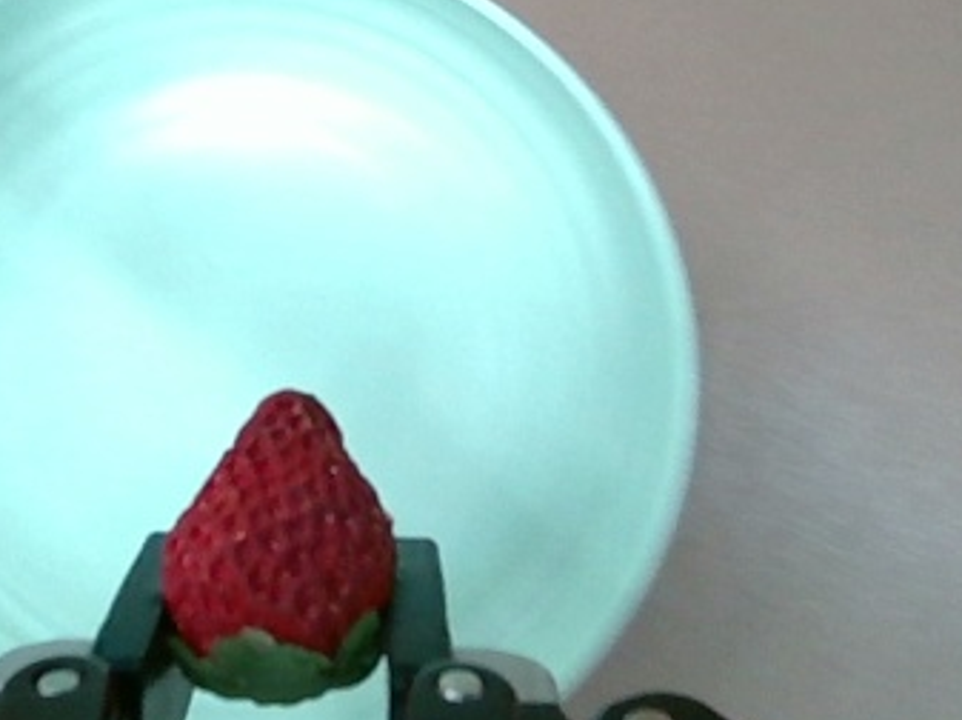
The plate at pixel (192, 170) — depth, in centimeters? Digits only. 25.3
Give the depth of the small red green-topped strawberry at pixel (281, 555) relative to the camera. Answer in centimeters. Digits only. 13.1
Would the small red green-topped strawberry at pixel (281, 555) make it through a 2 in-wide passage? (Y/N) Y.
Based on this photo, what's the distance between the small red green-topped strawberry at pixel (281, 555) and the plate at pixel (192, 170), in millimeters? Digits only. 135
